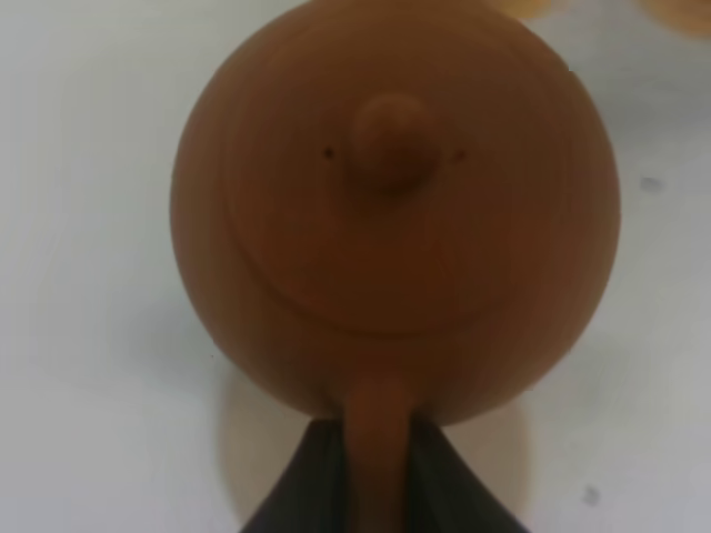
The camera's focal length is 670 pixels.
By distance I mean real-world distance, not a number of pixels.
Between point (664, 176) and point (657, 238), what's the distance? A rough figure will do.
approx. 2 cm
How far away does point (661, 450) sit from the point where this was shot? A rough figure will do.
approx. 21 cm
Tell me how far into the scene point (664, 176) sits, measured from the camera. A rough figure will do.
approx. 20 cm
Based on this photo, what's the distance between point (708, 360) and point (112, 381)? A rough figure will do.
approx. 19 cm
